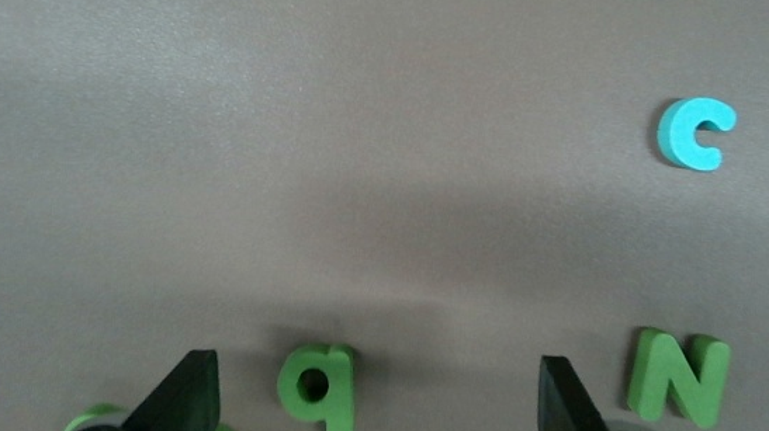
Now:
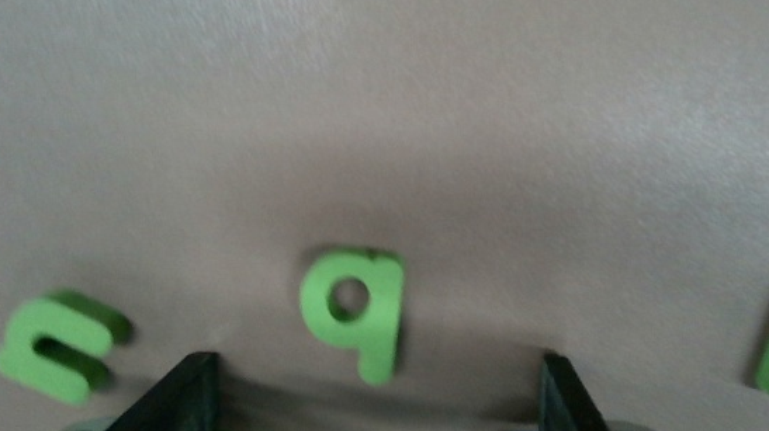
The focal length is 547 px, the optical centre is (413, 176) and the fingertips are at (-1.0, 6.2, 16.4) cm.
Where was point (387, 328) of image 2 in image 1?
[345, 402]
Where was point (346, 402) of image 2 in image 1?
out of view
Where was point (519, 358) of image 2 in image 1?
[451, 417]
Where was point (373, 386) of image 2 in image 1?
out of view
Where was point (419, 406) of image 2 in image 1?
out of view
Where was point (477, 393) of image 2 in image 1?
out of view
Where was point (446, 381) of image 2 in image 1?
out of view
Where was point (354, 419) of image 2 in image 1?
out of view
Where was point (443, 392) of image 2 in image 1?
out of view
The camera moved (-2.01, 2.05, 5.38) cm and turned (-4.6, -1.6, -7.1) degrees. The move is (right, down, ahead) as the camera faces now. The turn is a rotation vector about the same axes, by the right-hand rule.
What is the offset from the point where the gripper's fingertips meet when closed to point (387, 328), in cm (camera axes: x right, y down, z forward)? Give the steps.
In image 1: (345, 402)
Lens distortion: small
Corrected for the turn = (345, 402) rotated by (4.6, 1.6, 7.1) degrees = (338, 343)
Shift in x = 338 − 387 = -49 px
Pixels from centre = 338 − 413 = -75 px
Depth = (focal length × move right − pixels from centre × move ahead) / shift = (547 × (-2.01) − (-75) × 5.38) / (-49) = (-1099.47 − (-403.5)) / (-49) = -695.97 / (-49) = 14.2 cm
Right of the camera = (x − centre x) × depth / focal length = (387 − 413) × 14.2 / 547 = -0.7 cm
Down from the camera = (y − centre y) × depth / focal length = (328 − 176) × 14.2 / 547 = 3.9 cm
From the fingertips = (right, down, depth) − fingertips = (-0.7, 3.9, 14.2) − (-1.0, 6.2, 16.4) = (0.3, -2.3, -2.2) cm
Between the fingers? no
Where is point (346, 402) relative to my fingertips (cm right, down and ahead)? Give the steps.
In image 1: out of view, so can't triangulate
Depth by eye ≈ 14.5 cm
Right of the camera = (x − centre x) × depth / focal length = (346 − 413) × 14.5 / 547 = -1.8 cm
Down from the camera = (y − centre y) × depth / focal length = (402 − 176) × 14.5 / 547 = 6.0 cm
From the fingertips = (right, down, depth) − fingertips = (-1.8, 6.0, 14.5) − (-1.0, 6.2, 16.4) = (-0.8, -0.2, -1.9) cm
Between the fingers? yes
